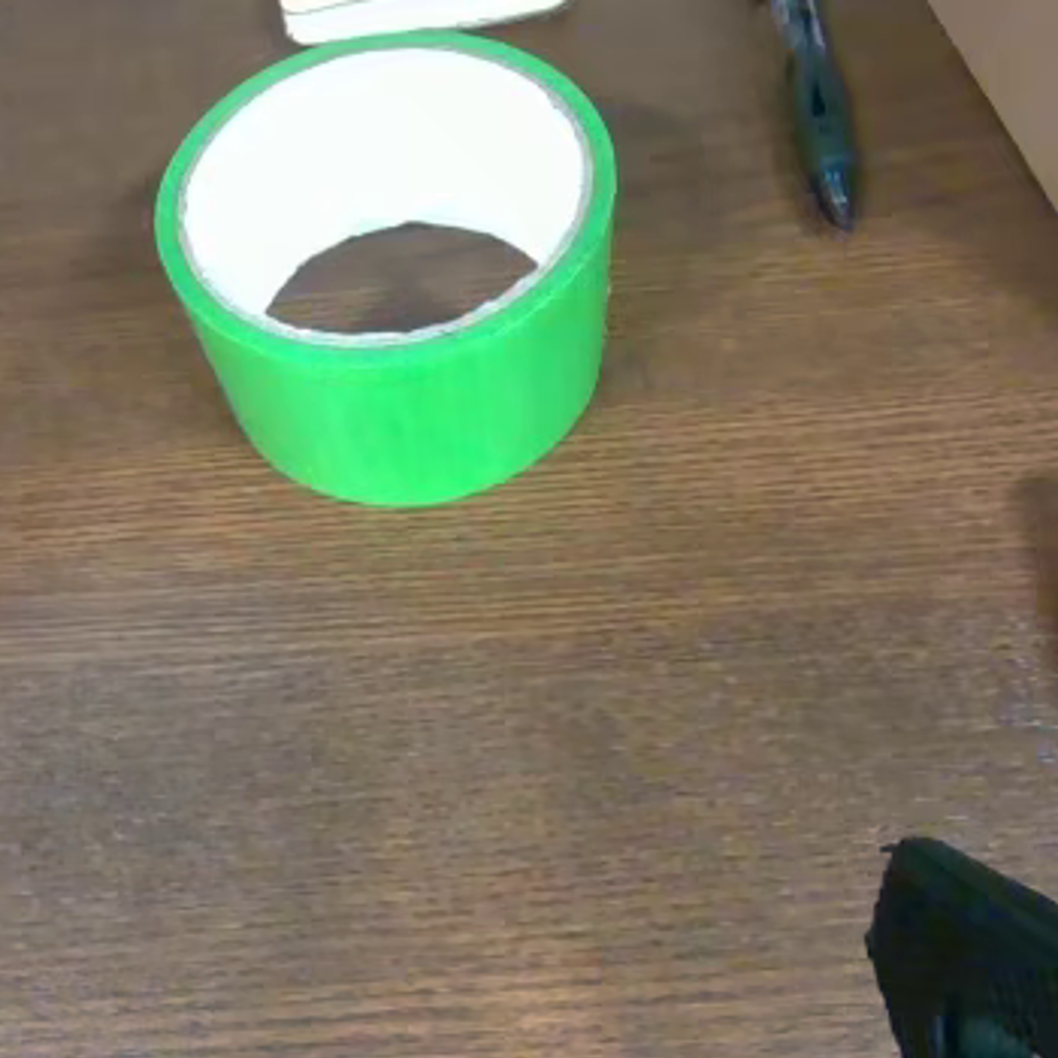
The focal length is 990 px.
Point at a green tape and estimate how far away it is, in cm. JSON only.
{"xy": [397, 421], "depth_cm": 18.4}
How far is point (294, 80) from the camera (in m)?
0.206
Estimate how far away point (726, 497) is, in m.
0.204
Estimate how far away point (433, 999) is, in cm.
16.7
